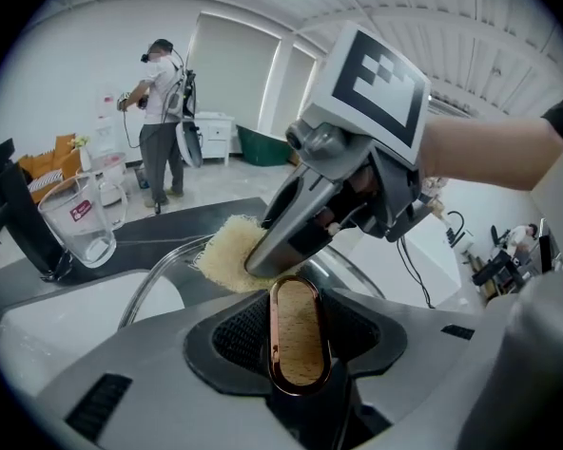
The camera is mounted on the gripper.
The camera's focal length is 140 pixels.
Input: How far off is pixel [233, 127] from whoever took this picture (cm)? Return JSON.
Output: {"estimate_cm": 225.3}
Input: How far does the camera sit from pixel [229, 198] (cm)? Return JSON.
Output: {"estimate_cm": 157.4}
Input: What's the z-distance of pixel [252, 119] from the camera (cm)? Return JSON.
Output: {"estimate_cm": 249.7}
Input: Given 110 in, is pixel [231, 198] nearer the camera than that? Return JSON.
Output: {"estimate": true}
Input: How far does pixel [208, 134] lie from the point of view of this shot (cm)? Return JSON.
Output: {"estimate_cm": 177.2}
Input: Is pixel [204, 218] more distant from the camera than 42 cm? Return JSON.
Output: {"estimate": false}
